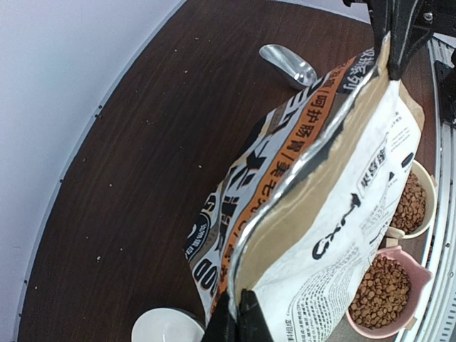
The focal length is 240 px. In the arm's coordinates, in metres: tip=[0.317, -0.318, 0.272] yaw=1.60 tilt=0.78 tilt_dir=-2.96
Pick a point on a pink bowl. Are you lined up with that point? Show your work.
Pink bowl: pixel (420, 276)
Where the gripper would land, going straight down: (262, 272)
Offset right in the image ≈ 0.227 m
Offset up in the image ≈ -0.026 m
Image right, in the arm's axes = (cos(yaw), sin(yaw)) = (cos(1.60), sin(1.60)) = (-0.029, 1.000)
Image up, in the arm's axes = (-sin(yaw), cos(yaw)) = (-1.000, -0.029)
Move = offset right × image right + offset up × image up = 0.227 × (-0.029, 1.000) + (-0.026) × (-1.000, -0.029) = (0.019, 0.228) m
Target = tip + move = (0.317, -0.318) + (0.019, 0.228) = (0.336, -0.090) m
Length of the move = √(0.019² + 0.228²) = 0.229 m
Lined up (within 0.02 m)? 0.229 ≥ 0.02, so no
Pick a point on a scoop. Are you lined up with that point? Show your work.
Scoop: pixel (298, 73)
Where the gripper would land, going straight down: (262, 272)
Offset right in the image ≈ 0.079 m
Offset up in the image ≈ 0.327 m
Image right, in the arm's axes = (cos(yaw), sin(yaw)) = (cos(1.60), sin(1.60)) = (-0.029, 1.000)
Image up, in the arm's axes = (-sin(yaw), cos(yaw)) = (-1.000, -0.029)
Move = offset right × image right + offset up × image up = 0.079 × (-0.029, 1.000) + 0.327 × (-1.000, -0.029) = (-0.329, 0.070) m
Target = tip + move = (0.317, -0.318) + (-0.329, 0.070) = (-0.012, -0.248) m
Length of the move = √((-0.329)² + 0.070²) = 0.336 m
Lined up (within 0.02 m)? 0.336 ≥ 0.02, so no
